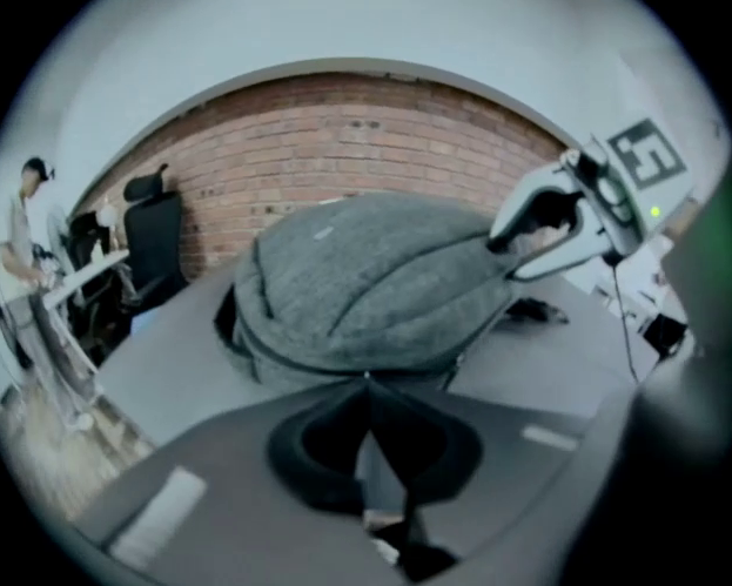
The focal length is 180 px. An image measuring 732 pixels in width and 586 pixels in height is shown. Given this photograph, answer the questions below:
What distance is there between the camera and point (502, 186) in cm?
62.7

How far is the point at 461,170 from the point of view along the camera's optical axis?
2.018ft

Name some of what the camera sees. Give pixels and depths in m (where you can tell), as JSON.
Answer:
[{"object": "office chair", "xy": [153, 243]}, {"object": "person", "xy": [25, 226]}, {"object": "backpack", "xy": [376, 283]}, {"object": "brick wall", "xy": [341, 142], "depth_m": 0.579}]

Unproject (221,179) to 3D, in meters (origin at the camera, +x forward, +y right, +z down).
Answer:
(0.620, -0.699, -0.552)

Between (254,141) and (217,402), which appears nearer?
(217,402)

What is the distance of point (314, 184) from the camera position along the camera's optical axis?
666 millimetres

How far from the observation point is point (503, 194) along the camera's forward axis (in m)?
0.645

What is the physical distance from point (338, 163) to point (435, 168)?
1.312 feet

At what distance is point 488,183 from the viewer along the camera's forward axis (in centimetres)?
63.0

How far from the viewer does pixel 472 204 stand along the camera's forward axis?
0.687 meters

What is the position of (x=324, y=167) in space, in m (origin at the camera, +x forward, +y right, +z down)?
(0.630, -0.169, -0.521)

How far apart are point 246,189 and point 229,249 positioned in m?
0.341

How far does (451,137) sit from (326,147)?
521 mm

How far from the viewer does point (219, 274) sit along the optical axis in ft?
1.071

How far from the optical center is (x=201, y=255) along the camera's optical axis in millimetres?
817

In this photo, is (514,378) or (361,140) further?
(361,140)

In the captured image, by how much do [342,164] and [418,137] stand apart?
0.332m

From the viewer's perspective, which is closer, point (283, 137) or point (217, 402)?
point (217, 402)
